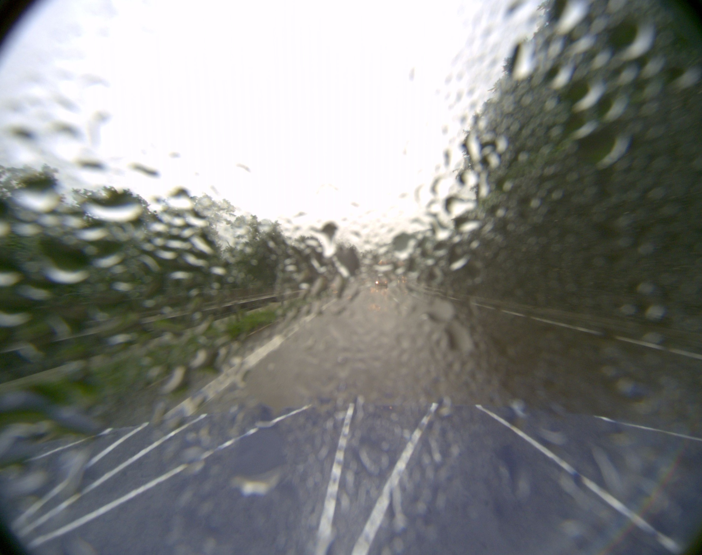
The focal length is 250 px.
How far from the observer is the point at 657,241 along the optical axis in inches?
261

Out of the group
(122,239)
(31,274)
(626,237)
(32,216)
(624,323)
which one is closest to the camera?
(624,323)

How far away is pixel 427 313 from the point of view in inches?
434

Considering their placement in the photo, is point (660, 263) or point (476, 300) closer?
point (660, 263)

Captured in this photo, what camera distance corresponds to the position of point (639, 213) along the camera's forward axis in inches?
288

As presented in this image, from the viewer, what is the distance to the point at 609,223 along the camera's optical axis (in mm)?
8230

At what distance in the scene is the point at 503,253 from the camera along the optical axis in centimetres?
1443

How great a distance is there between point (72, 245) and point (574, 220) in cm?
2713

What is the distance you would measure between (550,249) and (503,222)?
17.6 ft

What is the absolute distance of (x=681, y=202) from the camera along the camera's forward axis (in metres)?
6.37

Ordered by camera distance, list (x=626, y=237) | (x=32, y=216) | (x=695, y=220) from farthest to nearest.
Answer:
(x=32, y=216), (x=626, y=237), (x=695, y=220)

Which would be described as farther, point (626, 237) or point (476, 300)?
point (476, 300)

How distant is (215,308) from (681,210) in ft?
65.3

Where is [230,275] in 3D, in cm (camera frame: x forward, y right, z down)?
(2767, -1372, -51)

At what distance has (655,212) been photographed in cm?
685

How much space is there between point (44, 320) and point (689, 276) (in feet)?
62.7

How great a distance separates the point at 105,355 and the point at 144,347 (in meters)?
0.57

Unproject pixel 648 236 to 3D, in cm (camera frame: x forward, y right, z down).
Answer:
(691, 831, -122)

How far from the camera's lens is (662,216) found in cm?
667

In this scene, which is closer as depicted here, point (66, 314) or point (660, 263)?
point (660, 263)

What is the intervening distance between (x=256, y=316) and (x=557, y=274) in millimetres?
11892

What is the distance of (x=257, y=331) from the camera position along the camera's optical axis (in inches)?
280

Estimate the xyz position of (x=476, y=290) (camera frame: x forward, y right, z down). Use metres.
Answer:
(16.69, 8.42, 0.71)
